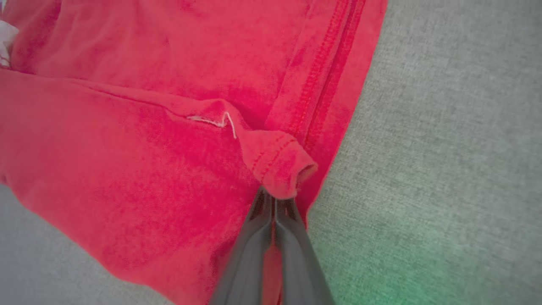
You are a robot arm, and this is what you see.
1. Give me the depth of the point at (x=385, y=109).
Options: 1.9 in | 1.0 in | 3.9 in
3.9 in
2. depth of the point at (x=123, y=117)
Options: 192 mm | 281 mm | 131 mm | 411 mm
131 mm
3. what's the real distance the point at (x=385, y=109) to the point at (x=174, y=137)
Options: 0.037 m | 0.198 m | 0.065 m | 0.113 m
0.113 m
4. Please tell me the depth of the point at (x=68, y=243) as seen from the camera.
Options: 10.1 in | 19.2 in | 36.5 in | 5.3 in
5.3 in
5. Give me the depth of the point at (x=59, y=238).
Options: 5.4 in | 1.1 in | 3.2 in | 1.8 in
5.4 in
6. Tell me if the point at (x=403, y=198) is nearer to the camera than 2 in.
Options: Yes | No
No
